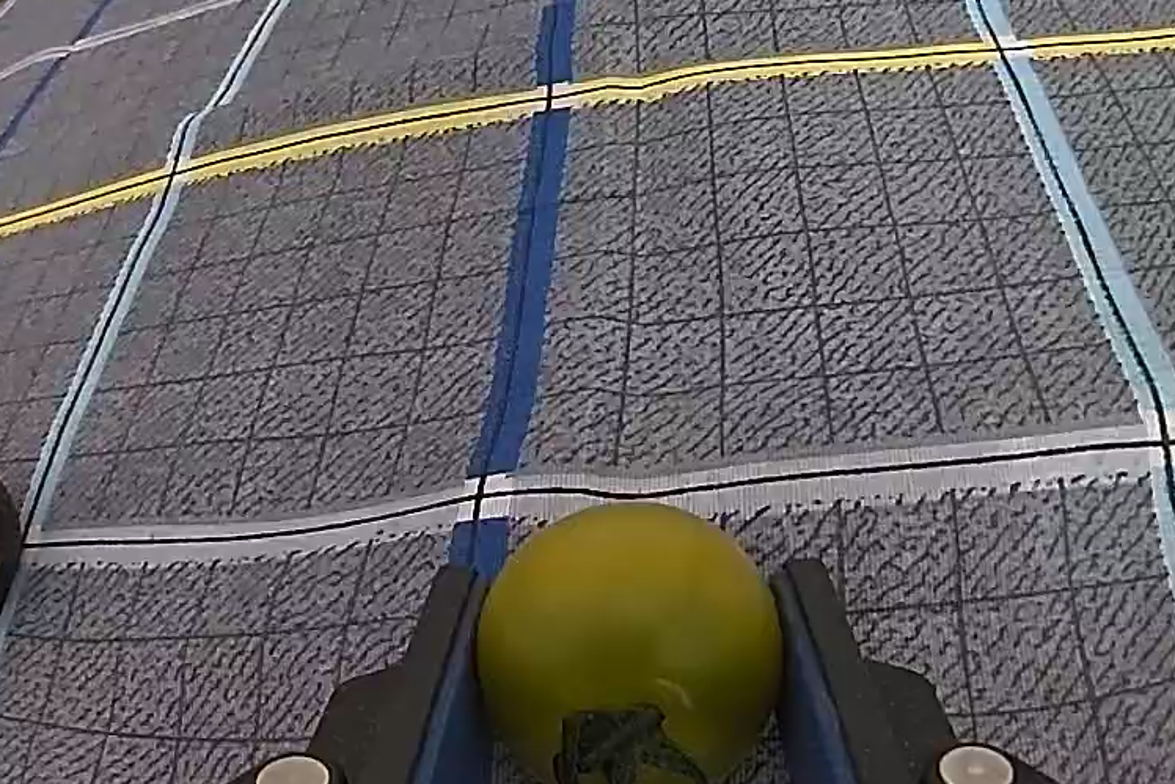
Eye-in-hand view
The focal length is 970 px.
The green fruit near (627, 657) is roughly 36mm across.
